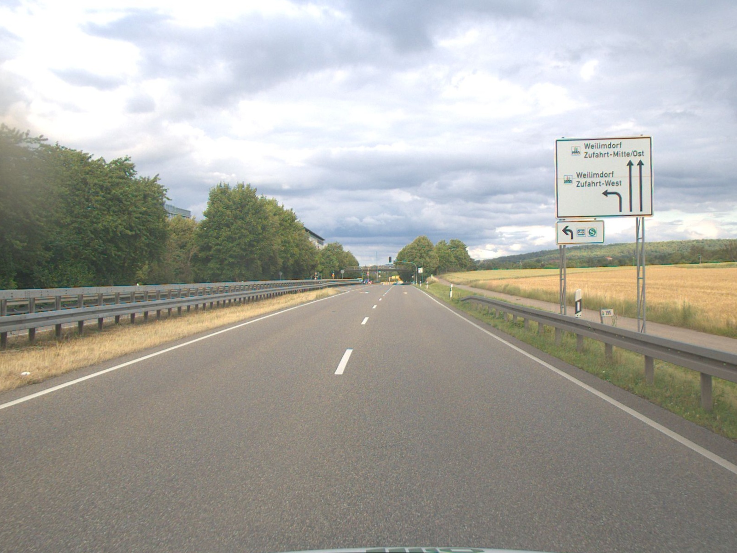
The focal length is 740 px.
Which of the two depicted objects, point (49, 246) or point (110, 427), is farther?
point (49, 246)

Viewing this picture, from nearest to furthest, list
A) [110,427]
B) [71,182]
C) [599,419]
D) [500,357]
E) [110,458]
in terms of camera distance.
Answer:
1. [110,458]
2. [110,427]
3. [599,419]
4. [500,357]
5. [71,182]

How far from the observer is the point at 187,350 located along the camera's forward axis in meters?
14.8

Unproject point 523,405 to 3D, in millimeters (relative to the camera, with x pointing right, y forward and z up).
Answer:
(1798, 8629, -1434)

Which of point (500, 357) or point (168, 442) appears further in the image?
point (500, 357)

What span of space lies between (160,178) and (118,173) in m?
3.33

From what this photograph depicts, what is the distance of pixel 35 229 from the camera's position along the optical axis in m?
40.1

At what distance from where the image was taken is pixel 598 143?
19216 millimetres

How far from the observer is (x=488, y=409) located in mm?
8486

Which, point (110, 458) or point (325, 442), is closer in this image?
point (110, 458)

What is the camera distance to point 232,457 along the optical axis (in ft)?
20.6

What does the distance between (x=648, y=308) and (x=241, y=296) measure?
2119cm

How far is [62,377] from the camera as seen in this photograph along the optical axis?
10812 mm

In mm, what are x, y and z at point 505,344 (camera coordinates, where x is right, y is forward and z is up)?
(3029, 16429, -1444)

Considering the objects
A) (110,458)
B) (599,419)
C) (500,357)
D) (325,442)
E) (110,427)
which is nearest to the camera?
(110,458)

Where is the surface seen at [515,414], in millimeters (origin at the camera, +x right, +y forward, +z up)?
(1633, 8215, -1461)

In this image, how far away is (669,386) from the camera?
10621 mm

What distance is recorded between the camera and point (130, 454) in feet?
20.6

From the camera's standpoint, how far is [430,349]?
15.3m

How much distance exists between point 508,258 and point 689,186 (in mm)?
4877

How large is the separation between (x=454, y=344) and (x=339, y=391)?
7061 millimetres

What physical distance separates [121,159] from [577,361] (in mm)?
47159

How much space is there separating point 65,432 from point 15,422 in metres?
0.69
